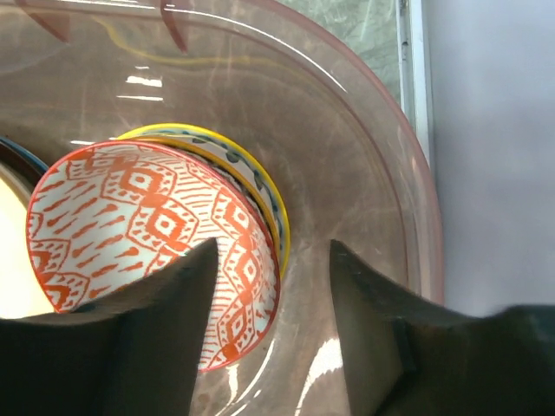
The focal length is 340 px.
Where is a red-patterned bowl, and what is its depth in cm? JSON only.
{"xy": [118, 208], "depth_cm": 18.4}
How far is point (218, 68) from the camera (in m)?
0.256
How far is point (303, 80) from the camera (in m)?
0.259
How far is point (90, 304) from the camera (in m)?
0.080
